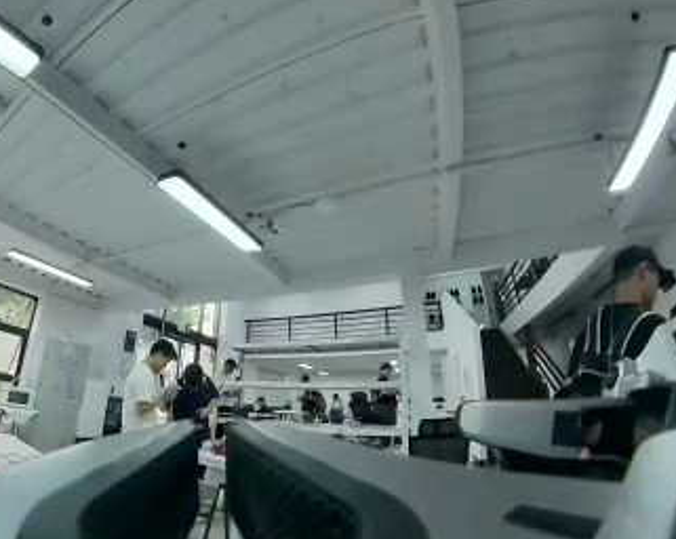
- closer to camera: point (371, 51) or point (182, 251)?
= point (371, 51)
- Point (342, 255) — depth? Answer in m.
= 3.86
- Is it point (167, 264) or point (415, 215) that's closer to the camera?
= point (415, 215)
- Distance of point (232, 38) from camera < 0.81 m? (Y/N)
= N
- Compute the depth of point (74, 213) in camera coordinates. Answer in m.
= 2.43
